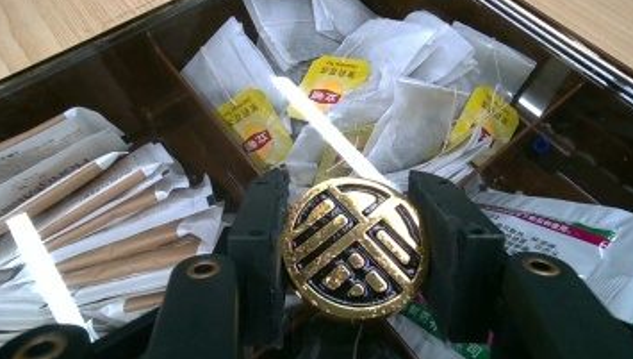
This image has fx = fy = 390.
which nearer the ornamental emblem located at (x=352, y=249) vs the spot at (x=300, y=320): The ornamental emblem located at (x=352, y=249).
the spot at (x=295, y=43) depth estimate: 6.6 inches.
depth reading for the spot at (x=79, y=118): 5.5 inches.
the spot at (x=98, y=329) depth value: 4.2 inches.
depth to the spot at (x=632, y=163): 6.1 inches.
